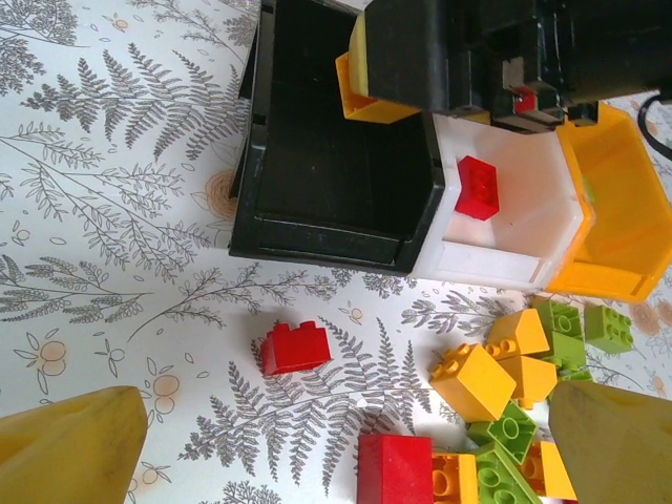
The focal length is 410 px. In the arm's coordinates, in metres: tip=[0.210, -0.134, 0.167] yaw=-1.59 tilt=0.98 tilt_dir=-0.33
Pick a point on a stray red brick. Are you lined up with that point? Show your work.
Stray red brick: pixel (296, 347)
Where the gripper would land, going straight down: (230, 433)
Error right in the image ≈ 0.025 m
Error up in the image ≈ 0.042 m
Image right, in the arm's axes = (cos(yaw), sin(yaw)) = (cos(-1.59), sin(-1.59)) = (-0.019, -1.000)
Image up, in the arm's axes = (-sin(yaw), cos(yaw)) = (1.000, -0.019)
Move = error right × image right + error up × image up = 0.025 × (-0.019, -1.000) + 0.042 × (1.000, -0.019) = (0.042, -0.026) m
Target = tip + move = (0.210, -0.134) + (0.042, -0.026) = (0.252, -0.160) m
Distance to move = √(0.042² + (-0.026)²) = 0.049 m
Lined up (within 0.02 m)? 0.049 ≥ 0.02, so no
